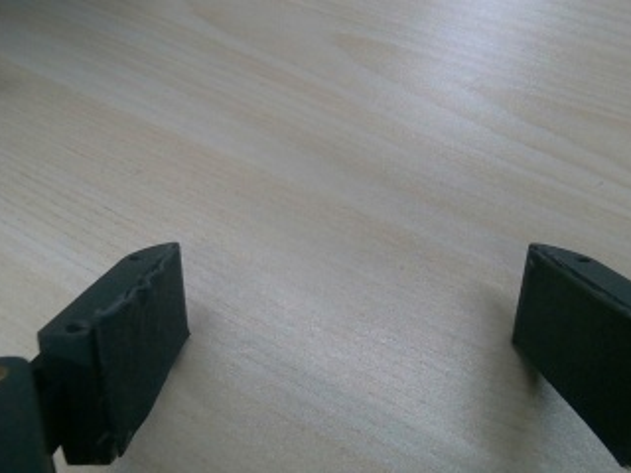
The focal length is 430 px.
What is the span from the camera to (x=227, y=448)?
92 millimetres

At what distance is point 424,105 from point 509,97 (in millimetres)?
29

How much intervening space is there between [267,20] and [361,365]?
13.2 cm

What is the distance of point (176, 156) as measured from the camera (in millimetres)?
131

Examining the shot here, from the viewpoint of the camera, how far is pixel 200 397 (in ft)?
0.318

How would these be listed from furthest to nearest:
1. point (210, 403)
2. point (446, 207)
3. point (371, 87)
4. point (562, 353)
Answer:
point (371, 87) > point (446, 207) > point (210, 403) > point (562, 353)

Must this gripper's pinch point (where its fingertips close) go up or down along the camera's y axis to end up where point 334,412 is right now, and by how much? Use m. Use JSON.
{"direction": "down", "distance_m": 0.033}

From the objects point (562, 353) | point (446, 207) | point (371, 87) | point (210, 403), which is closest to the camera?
point (562, 353)

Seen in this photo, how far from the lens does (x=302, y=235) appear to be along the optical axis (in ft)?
0.387

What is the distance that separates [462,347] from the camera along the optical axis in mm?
103

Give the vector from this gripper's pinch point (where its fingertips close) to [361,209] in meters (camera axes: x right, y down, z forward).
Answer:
(0.006, -0.014, 0.010)

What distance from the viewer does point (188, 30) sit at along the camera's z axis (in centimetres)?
15.9

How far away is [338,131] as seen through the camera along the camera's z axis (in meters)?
0.136

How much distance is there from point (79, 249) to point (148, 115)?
0.164 ft

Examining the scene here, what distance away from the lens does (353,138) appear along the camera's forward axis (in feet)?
0.442

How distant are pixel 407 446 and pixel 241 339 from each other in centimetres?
4.4

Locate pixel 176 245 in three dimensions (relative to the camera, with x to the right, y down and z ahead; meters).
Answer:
(-0.028, 0.002, 0.085)

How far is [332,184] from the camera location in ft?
0.414

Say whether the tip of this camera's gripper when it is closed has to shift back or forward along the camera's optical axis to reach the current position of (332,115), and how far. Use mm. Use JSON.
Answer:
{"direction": "forward", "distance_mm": 27}

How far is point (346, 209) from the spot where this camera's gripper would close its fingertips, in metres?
0.017

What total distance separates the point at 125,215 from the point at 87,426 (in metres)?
0.072

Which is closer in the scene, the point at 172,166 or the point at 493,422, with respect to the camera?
the point at 493,422

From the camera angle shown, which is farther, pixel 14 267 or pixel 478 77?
pixel 478 77

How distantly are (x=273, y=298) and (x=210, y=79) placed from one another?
0.084 m

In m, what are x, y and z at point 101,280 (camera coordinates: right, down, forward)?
(-0.035, 0.007, 0.070)

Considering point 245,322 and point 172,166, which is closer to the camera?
point 245,322

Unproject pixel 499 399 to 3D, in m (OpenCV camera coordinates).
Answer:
(0.042, 0.037, 0.098)
